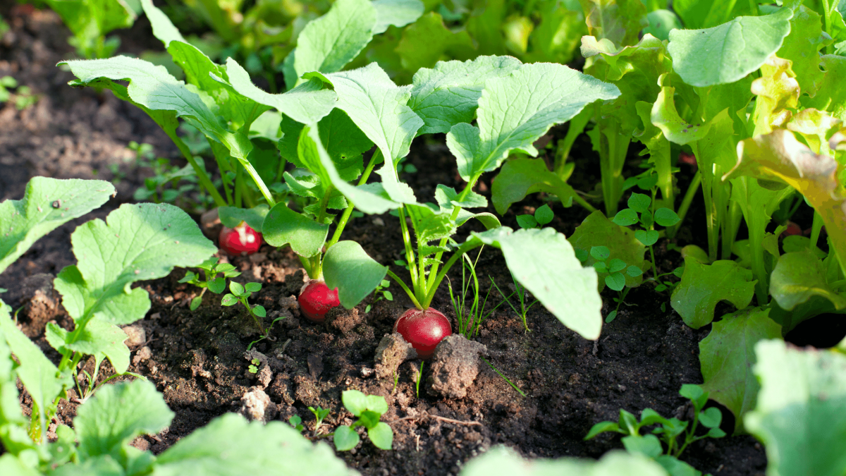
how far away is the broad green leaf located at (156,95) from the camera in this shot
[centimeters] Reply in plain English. From the lens, the broad green leaf located at (156,95) is about 36.2 centimeters away.
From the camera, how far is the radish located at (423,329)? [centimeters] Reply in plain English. The depth of the radish located at (423,329) is 35.5 centimeters.
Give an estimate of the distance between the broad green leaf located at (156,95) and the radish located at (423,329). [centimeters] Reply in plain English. A straight line from the broad green leaf located at (156,95) to the radish located at (423,329) would be 17.4 centimeters long.
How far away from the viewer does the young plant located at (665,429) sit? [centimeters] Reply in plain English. The z-distance from the camera to the young plant located at (665,429) is 30.1 centimeters.
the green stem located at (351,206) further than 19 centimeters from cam yes
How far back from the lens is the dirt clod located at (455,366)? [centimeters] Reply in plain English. Measured from the camera, the dirt clod located at (455,366) is 34.3 centimeters away.
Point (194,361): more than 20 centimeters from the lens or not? yes
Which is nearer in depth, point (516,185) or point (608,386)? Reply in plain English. Between point (608,386) and point (516,185), the nearer to the camera turns out to be point (608,386).
